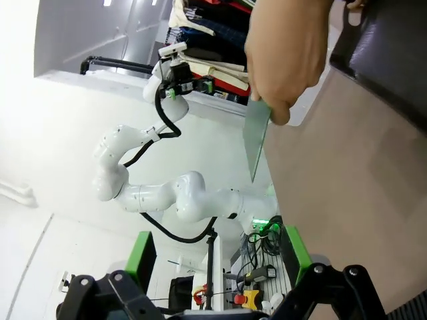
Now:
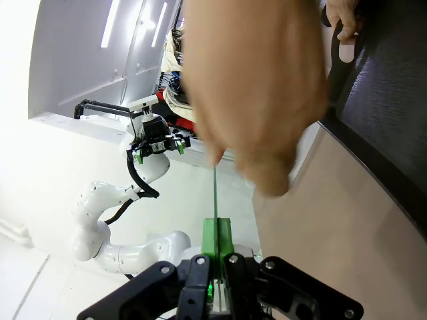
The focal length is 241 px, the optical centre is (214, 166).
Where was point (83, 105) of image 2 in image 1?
[89, 60]
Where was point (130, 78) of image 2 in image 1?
[131, 35]
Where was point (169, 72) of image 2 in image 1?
[177, 27]
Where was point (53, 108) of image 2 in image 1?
[58, 65]
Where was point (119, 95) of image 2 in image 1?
[120, 52]
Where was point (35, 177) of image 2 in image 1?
[41, 135]
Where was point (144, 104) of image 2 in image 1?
[173, 50]
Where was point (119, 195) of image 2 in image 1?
[141, 136]
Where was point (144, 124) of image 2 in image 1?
[172, 68]
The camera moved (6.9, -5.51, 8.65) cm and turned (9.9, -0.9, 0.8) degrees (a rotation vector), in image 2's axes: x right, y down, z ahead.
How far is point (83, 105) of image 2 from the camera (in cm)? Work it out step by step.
In image 1: (89, 60)
Lens distortion: too large to triangulate
Estimated depth ~ 191.7 cm
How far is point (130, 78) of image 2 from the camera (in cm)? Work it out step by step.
In image 1: (131, 35)
Lens distortion: too large to triangulate
Estimated depth ~ 411.9 cm
